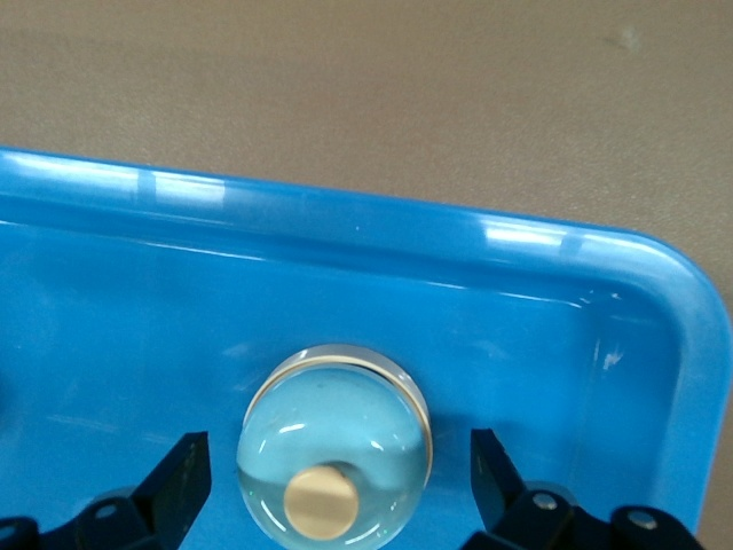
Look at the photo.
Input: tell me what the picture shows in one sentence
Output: a shiny blue tray on a tan surface holds a round, see-through domed object with a beige knob, with black gripper fingers on either side of it.
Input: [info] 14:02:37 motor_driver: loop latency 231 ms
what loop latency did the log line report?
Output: 231 ms
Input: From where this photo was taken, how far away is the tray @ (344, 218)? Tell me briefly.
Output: 4.7 inches or so.
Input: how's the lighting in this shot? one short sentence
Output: it's lit well enough to see clearly, with bright reflections on the shiny surfaces.
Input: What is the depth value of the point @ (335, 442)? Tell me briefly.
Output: About 4.8 inches from the camera.
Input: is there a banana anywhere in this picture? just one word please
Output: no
